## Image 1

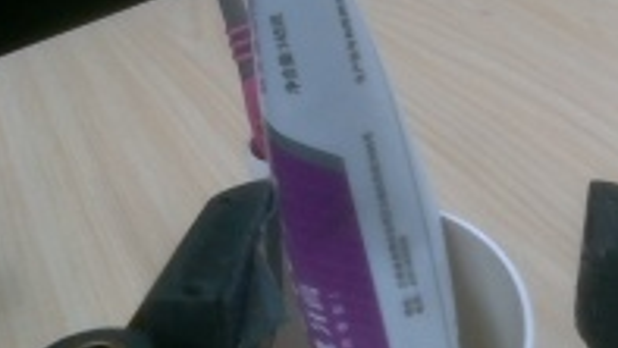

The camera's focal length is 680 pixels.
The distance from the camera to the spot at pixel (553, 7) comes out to 40.3 cm.
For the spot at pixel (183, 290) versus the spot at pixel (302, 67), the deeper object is the spot at pixel (302, 67).
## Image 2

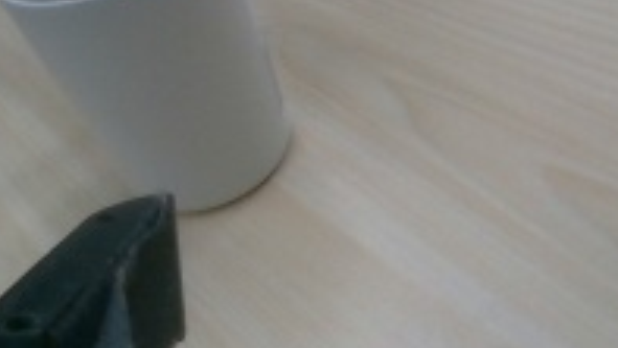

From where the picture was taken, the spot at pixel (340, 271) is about 22.8 cm away.
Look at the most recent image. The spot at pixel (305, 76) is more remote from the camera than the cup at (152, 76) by 9.5 cm.
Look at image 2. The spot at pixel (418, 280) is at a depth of 21.7 cm.
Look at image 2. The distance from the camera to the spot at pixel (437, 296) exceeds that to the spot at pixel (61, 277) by 13.4 cm.
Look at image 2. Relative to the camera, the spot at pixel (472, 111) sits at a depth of 26.7 cm.
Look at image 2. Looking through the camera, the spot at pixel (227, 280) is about 23.7 cm away.
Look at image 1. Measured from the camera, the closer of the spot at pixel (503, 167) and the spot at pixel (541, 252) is the spot at pixel (541, 252).
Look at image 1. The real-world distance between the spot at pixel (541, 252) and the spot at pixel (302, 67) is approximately 16.9 cm.
